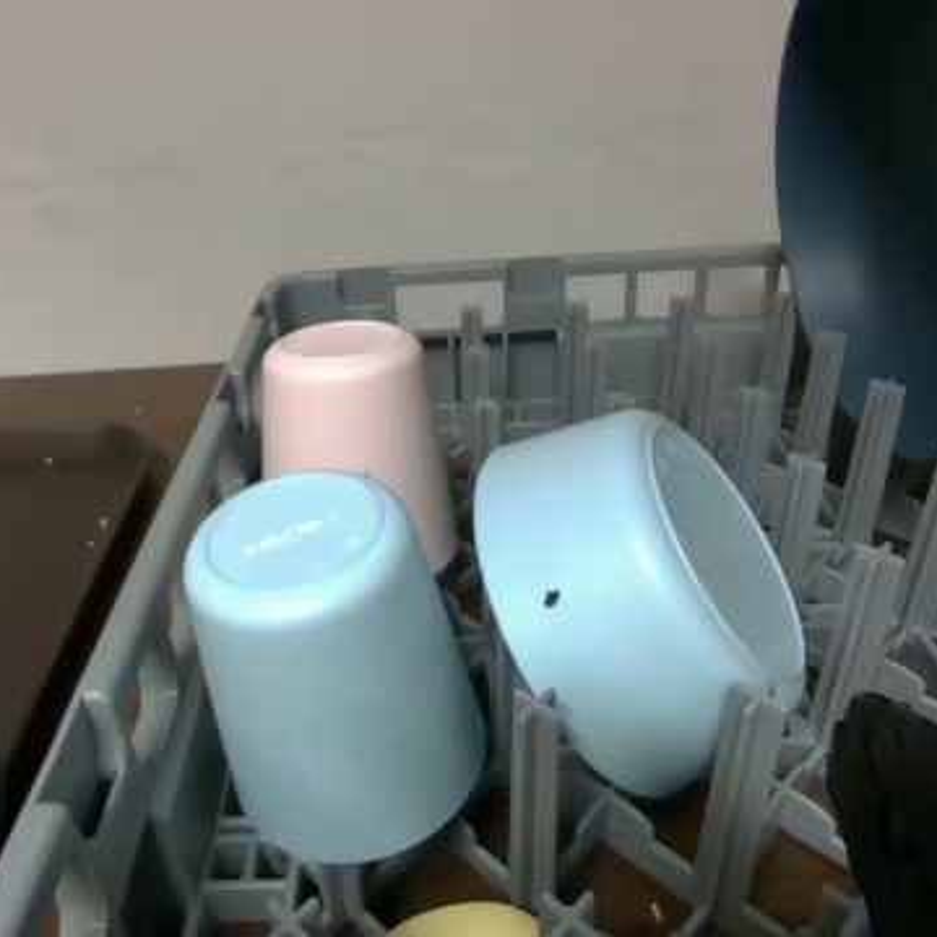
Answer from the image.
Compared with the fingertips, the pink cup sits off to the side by 1.9 cm left.
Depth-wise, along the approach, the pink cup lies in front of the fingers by 19.0 cm.
